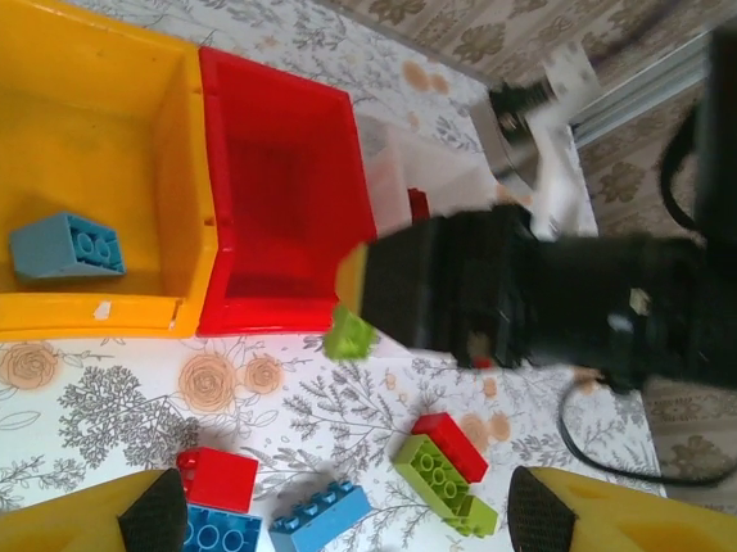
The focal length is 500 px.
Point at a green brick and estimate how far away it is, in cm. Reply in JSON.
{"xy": [423, 465], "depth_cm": 40.8}
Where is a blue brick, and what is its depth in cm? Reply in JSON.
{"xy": [330, 512], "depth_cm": 32.8}
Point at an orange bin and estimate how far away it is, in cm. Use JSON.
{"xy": [82, 103], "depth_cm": 33.5}
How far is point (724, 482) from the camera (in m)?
0.636
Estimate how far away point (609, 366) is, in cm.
18.8
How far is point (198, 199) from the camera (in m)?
0.287
